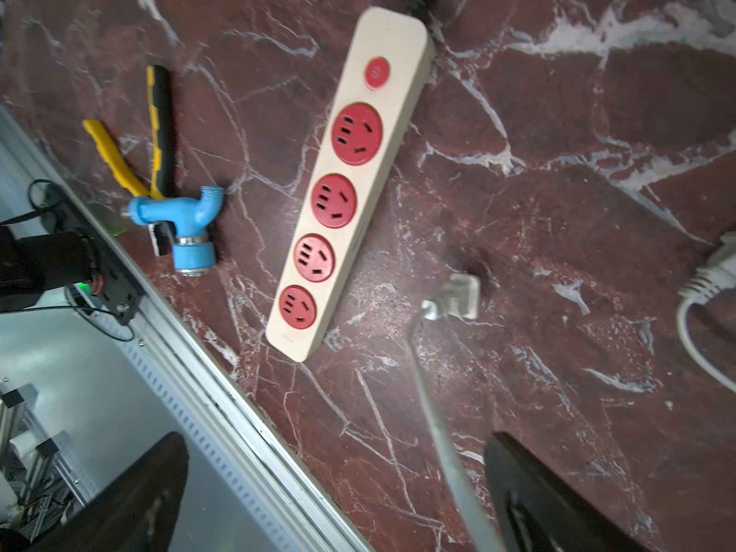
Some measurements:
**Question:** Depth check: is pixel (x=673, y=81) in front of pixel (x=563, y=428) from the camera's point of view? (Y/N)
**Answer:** Y

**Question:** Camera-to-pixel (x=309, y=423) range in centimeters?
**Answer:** 33

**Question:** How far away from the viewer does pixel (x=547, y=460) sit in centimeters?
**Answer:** 25

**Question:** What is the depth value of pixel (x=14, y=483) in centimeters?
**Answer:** 66

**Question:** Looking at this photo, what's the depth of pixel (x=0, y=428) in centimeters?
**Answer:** 59

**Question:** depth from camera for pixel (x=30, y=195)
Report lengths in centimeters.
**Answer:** 37

